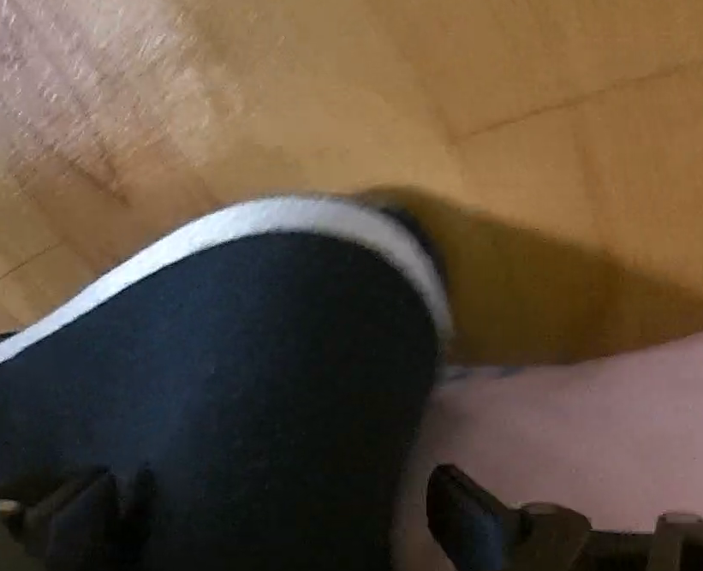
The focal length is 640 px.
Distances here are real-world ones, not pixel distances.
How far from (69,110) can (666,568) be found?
22.4cm

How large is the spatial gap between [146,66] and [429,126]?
9.2 cm

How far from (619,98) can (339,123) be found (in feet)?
0.27

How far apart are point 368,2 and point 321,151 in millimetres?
50

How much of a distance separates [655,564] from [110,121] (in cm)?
20.7

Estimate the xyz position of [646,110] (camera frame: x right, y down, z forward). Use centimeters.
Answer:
(8.0, -4.8, 15.6)

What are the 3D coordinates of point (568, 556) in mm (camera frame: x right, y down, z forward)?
(31, 36, 79)

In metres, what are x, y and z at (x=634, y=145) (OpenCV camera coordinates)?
(0.079, -0.040, 0.162)

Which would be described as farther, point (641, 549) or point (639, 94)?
point (639, 94)

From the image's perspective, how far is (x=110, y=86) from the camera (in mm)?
199

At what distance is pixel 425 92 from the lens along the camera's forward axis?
0.568 feet

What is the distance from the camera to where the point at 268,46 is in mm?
178

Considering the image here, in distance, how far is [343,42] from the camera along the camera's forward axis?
0.561ft

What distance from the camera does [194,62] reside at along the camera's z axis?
18.7 centimetres

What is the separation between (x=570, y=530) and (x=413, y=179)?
124 mm

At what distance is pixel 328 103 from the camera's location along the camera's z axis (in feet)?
0.60

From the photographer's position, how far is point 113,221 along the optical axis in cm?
23.6

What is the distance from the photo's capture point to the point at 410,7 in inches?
6.30

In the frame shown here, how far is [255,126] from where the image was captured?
0.639 ft
